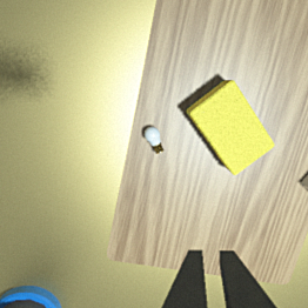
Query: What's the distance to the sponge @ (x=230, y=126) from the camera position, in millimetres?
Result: Maybe 437 mm.
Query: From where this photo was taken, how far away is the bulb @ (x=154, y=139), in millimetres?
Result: 458 mm or so.
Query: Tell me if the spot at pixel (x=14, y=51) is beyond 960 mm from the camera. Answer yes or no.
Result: no
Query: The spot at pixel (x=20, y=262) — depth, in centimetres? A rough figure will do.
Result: It's about 50 cm away.
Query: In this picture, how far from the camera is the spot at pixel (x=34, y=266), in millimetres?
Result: Roughly 500 mm from the viewpoint.
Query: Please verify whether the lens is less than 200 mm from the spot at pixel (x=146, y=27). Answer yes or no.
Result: no
